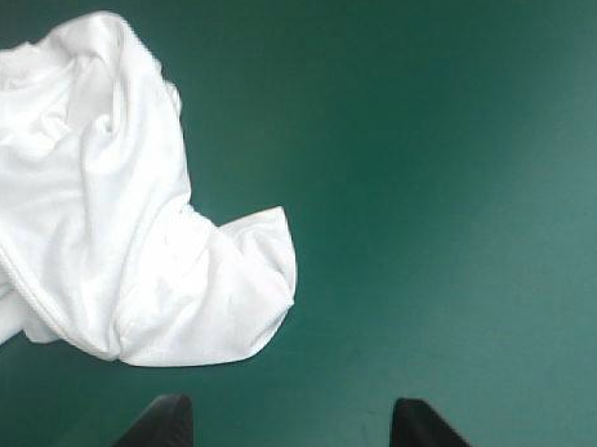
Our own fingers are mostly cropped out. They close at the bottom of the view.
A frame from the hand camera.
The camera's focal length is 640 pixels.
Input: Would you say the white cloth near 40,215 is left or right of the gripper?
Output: left
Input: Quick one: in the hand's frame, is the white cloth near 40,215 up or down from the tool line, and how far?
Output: down by 3.3 centimetres
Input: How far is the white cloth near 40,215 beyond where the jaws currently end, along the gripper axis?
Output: 28.3 centimetres
